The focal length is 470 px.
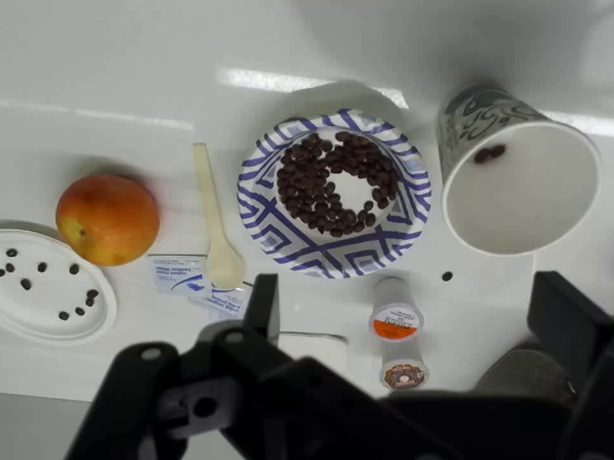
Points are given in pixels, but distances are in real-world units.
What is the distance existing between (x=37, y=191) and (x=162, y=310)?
6.46 inches

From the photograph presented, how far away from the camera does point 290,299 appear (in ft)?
1.55

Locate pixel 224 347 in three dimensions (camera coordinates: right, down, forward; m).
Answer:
(-0.019, 0.028, 0.111)

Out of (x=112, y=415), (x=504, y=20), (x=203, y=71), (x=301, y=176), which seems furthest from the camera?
(x=301, y=176)

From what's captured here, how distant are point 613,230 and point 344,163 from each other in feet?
0.80

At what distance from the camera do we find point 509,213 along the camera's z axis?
0.989 ft

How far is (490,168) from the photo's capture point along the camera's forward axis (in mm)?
344

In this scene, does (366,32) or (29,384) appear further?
(29,384)

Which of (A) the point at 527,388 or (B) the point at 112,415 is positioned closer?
(B) the point at 112,415

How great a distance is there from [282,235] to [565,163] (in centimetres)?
22.0

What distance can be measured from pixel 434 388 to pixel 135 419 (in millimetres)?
510

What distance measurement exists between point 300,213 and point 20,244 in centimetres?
26.7

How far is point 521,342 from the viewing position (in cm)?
48.9

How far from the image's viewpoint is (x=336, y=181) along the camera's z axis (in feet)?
1.29

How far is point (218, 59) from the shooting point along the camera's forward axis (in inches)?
13.42

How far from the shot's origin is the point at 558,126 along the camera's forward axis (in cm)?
23.6

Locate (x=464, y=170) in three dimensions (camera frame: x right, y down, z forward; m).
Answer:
(0.114, -0.043, 0.336)

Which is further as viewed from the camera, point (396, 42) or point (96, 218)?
point (96, 218)

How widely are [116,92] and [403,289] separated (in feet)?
0.97

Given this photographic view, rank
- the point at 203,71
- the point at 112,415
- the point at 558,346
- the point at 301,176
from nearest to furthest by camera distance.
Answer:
the point at 112,415
the point at 558,346
the point at 203,71
the point at 301,176

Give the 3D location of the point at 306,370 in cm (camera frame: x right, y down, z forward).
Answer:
(0.0, 2.8, 9.4)

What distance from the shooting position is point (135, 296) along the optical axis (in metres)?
0.48

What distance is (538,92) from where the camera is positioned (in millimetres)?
339
